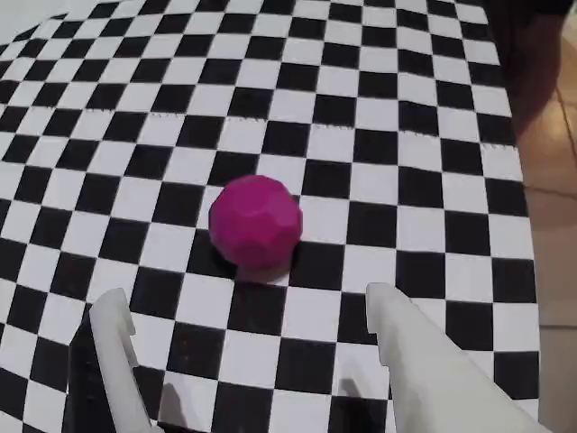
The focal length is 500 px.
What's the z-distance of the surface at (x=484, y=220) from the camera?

I'd estimate 0.200 m.

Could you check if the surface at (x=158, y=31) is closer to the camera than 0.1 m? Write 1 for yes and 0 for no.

0

